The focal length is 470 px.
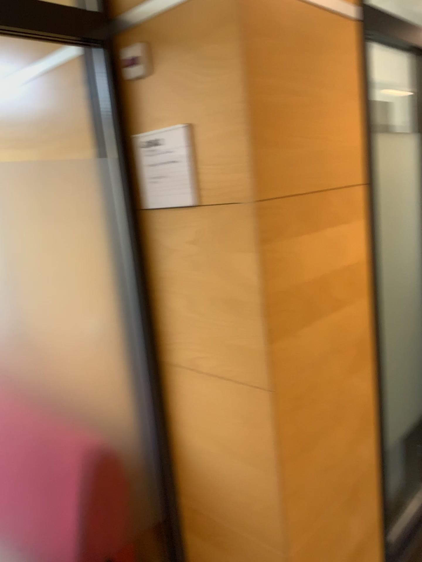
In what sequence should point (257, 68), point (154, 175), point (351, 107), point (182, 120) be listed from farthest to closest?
point (351, 107), point (154, 175), point (182, 120), point (257, 68)

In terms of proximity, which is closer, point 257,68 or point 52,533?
point 257,68

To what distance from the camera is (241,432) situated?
53.1 inches

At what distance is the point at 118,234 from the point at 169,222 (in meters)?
0.19

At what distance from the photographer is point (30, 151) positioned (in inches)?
71.1

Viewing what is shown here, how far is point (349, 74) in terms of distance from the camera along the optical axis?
1.48 metres

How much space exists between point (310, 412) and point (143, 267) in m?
0.67

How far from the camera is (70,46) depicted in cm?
145

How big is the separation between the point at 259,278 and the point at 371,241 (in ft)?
2.56

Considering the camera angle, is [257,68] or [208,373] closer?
[257,68]

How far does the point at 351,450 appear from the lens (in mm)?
1626

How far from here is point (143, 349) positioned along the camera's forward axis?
1.54 m

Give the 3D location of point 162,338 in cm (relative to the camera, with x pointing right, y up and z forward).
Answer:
(-15, -20, 150)

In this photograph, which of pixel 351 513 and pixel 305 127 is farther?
pixel 351 513

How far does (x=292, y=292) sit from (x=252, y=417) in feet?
1.20

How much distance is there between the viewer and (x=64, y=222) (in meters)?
1.33

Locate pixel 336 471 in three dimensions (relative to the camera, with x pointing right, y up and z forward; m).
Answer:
(0.42, -0.65, 1.55)

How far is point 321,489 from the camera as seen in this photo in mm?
1482

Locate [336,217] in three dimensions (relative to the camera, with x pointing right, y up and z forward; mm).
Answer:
(393, 179, 1471)

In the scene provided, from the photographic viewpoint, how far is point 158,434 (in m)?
1.61

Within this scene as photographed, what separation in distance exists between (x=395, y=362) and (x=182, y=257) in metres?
1.04

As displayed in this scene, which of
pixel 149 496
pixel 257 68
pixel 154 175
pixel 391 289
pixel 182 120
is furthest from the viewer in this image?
pixel 391 289

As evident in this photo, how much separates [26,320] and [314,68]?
1.06m
